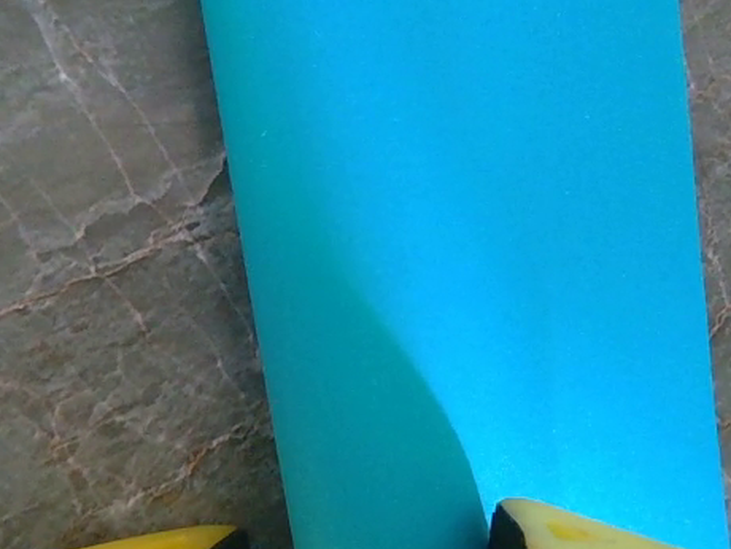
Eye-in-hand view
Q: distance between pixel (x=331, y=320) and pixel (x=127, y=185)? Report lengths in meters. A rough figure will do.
Somewhere around 0.03 m.
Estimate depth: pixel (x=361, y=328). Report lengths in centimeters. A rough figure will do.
Its depth is about 9 cm.
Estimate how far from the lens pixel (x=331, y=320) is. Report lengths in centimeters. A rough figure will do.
Its depth is about 8 cm.
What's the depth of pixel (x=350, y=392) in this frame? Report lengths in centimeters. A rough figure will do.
Roughly 8 cm.
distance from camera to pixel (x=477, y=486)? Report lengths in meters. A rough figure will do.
I'd estimate 0.09 m.
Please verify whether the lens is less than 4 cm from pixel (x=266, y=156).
no
